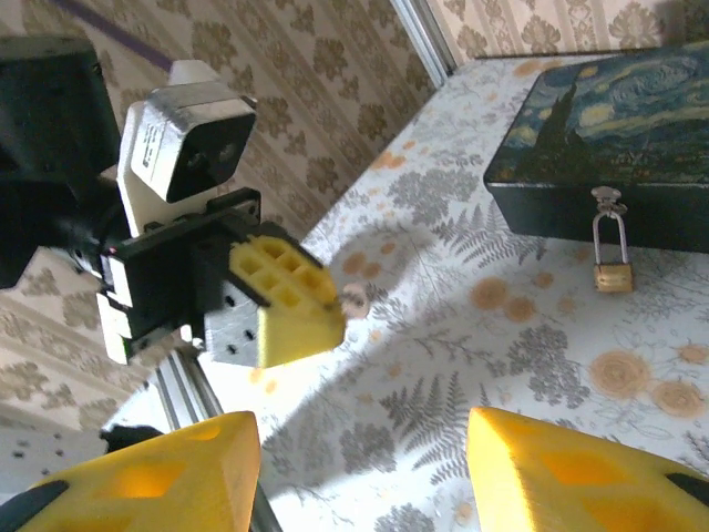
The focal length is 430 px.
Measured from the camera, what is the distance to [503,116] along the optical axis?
2.062 feet

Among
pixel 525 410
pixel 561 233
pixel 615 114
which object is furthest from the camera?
pixel 561 233

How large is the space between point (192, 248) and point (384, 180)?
53.3 cm

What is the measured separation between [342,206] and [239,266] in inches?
21.27

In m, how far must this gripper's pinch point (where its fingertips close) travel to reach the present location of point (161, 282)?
0.14

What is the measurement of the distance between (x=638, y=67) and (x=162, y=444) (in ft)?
1.67

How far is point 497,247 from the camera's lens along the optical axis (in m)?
0.49

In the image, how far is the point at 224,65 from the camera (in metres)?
0.65

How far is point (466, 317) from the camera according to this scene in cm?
46.0

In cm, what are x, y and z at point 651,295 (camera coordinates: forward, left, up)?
(36.7, -25.3, -2.5)

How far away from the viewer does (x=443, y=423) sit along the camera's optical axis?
40.5 cm

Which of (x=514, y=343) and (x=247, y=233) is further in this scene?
(x=514, y=343)

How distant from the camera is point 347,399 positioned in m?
0.48

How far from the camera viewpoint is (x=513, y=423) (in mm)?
81

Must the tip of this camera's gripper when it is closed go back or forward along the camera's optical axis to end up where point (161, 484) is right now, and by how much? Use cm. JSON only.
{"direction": "back", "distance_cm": 2.1}

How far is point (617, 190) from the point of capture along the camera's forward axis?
1.157ft

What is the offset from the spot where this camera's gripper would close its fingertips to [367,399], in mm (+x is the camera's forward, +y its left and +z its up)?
(375, -9, -109)

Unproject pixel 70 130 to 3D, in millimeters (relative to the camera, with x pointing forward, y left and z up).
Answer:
(210, 141, 66)

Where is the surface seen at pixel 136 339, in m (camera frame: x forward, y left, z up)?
(0.201, 0.103, -0.035)

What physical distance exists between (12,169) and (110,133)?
0.05 metres

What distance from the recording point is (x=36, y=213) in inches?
9.47

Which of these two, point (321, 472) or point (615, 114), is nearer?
point (615, 114)

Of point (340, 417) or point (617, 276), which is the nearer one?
point (617, 276)

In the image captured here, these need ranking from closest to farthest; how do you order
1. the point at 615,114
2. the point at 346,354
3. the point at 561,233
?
the point at 615,114 < the point at 561,233 < the point at 346,354

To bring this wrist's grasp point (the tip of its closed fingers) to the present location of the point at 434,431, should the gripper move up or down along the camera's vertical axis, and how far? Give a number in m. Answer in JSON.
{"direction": "down", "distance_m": 0.120}

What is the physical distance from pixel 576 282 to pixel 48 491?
0.43 meters

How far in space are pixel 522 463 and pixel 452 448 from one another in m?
0.35
